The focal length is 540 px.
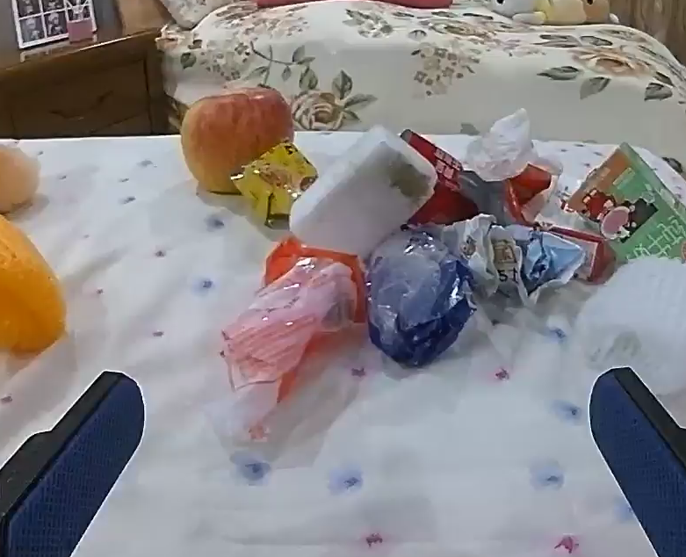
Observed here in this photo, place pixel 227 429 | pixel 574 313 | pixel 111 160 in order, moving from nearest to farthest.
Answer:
pixel 227 429
pixel 574 313
pixel 111 160

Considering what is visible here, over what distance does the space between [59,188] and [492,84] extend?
86.3 centimetres

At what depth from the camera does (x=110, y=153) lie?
1.672 feet

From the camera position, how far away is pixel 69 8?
1239mm

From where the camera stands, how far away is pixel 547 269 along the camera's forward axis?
292 millimetres

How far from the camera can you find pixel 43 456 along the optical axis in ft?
0.259

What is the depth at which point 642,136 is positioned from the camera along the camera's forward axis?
89.2cm

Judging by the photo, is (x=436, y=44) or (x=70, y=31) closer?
(x=436, y=44)

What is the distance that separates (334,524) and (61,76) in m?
1.298

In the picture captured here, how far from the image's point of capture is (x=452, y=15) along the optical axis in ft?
4.047

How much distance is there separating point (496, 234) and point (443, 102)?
0.879 meters

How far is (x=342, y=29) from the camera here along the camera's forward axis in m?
1.179

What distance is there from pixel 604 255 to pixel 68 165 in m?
0.481

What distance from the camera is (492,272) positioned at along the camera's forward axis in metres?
0.280

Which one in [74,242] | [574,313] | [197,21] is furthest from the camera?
[197,21]

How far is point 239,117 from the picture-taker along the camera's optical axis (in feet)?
1.253

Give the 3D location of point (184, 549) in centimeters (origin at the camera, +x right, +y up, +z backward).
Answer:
(-5.8, -9.9, -17.4)

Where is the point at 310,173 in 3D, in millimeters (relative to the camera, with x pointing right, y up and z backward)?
(-23, 72, -369)

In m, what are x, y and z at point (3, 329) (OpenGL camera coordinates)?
(-0.175, -0.030, -0.240)

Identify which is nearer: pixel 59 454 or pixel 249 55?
pixel 59 454

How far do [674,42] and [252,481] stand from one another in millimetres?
2198

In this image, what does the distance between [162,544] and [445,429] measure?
125 mm

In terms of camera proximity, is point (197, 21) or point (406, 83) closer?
point (406, 83)
